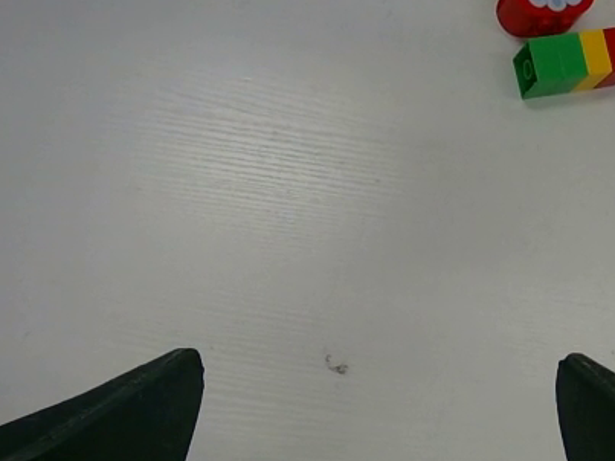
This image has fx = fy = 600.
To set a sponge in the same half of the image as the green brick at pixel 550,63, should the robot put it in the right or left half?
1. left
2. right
2
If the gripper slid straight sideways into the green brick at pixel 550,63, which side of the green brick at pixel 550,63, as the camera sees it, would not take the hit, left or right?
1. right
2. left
1
